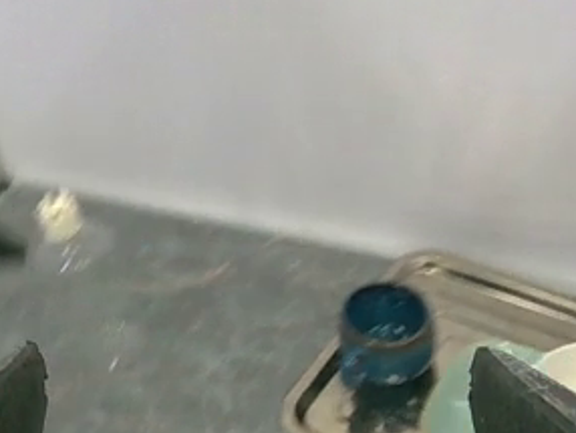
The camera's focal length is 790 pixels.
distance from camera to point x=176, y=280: 33 in.
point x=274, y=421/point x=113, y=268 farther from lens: Point x=113, y=268.
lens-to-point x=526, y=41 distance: 26 in.
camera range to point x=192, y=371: 29 in.
